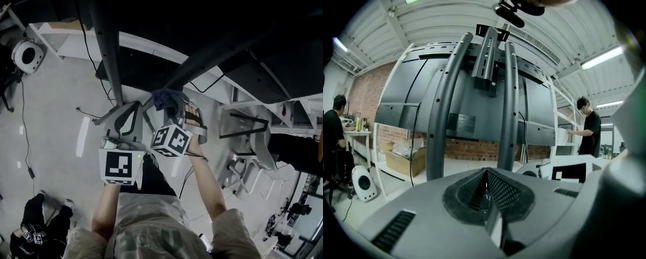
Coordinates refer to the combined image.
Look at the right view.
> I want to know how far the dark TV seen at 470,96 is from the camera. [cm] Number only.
27.9
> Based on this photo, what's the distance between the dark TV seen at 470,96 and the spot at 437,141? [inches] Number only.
7.9
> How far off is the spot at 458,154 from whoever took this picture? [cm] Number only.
116.0
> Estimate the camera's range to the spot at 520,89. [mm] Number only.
371
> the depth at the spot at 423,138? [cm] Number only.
62.8
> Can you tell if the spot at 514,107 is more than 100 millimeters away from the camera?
yes
